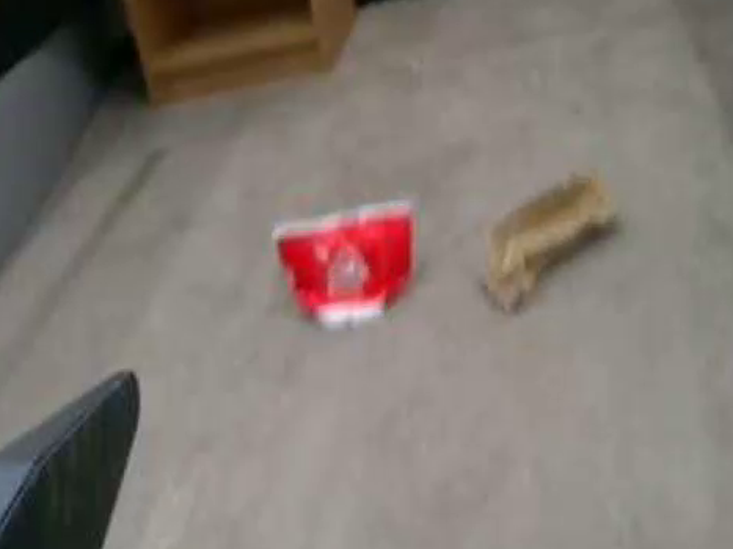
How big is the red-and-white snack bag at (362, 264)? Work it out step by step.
Physical span ≈ 14.4 cm
Opposite edges: (292, 279), (412, 254)
Span in pixels = √((412 − 292)² + (279 − 254)²) = 123 px
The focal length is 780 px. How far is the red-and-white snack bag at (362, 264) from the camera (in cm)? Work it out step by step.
Distance from the camera = focal length × physical span / span in pixels = 780 × 14.4 / 123 = 91.3 cm
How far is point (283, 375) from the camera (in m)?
0.87
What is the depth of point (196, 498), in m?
0.76
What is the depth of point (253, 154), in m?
1.35
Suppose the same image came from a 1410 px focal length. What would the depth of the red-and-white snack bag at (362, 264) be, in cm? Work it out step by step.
Distance from the camera = focal length × physical span / span in pixels = 1410 × 14.4 / 123 = 165.1 cm
